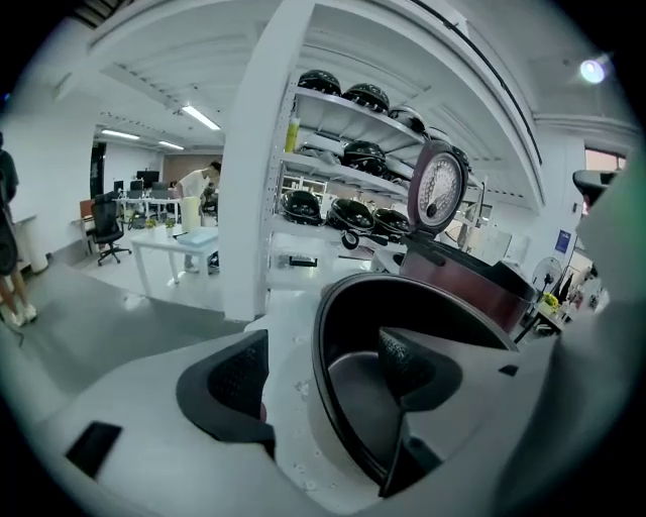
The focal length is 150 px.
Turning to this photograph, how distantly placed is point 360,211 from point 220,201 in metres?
0.930

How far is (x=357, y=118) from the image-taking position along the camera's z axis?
83.0 cm

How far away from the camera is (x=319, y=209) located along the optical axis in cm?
117.4

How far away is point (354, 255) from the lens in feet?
6.408

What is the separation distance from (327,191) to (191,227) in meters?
5.375

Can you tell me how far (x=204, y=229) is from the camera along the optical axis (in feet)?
4.139

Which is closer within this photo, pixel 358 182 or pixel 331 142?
pixel 331 142

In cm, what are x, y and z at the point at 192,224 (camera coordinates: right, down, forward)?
(-120.2, -31.0, 115.6)

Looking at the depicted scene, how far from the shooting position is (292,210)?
1030 mm

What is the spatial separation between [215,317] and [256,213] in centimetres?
88.7

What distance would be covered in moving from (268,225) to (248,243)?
17.6cm

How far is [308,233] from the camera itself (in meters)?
0.993

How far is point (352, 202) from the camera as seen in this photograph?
3.778ft

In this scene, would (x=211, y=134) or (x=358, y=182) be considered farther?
(x=211, y=134)

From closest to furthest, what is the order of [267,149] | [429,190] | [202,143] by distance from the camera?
[429,190] → [267,149] → [202,143]

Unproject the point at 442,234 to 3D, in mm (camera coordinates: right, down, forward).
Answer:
(1273, -245, 1358)

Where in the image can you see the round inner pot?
(353,399)

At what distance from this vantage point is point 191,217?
113.3cm
